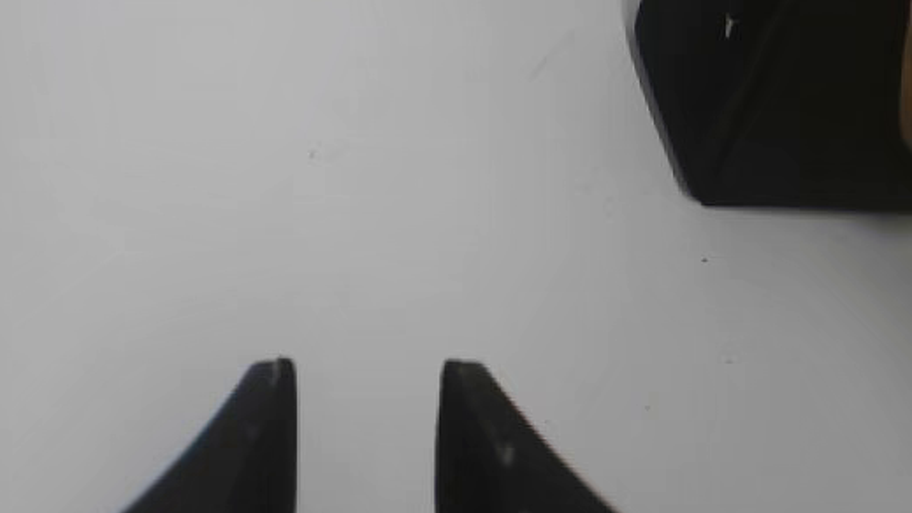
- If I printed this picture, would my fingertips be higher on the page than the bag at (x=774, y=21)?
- No.
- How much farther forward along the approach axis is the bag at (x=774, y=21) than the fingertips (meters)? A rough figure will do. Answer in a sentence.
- Depth-wise, along the approach, the bag at (x=774, y=21) lies in front of the fingers by 0.27m.
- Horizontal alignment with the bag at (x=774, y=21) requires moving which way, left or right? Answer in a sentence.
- To center on the bag at (x=774, y=21), the arm must translate right.
